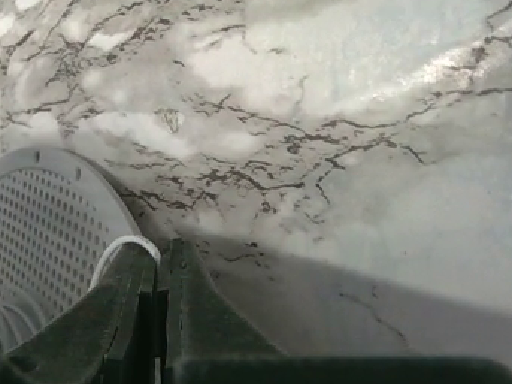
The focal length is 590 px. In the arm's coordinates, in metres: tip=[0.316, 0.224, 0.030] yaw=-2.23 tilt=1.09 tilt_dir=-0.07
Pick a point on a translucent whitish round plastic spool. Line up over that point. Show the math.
Translucent whitish round plastic spool: pixel (41, 215)
Spot straight below the gripper: (207, 247)
Error right in the image ≈ -0.072 m
Error up in the image ≈ 0.005 m
Image right, in the arm's axes = (cos(yaw), sin(yaw)) = (cos(-2.23), sin(-2.23)) = (-0.612, -0.790)
Image up, in the arm's axes = (-sin(yaw), cos(yaw)) = (0.790, -0.612)
Move = error right · image right + error up · image up = -0.072 · (-0.612, -0.790) + 0.005 · (0.790, -0.612) = (0.048, 0.054) m
Target = tip + move = (0.316, 0.224) + (0.048, 0.054) = (0.364, 0.278) m
Distance to move = √(0.048² + 0.054²) = 0.072 m
Lined up already (within 0.02 m)? 0.072 ≥ 0.02, so no
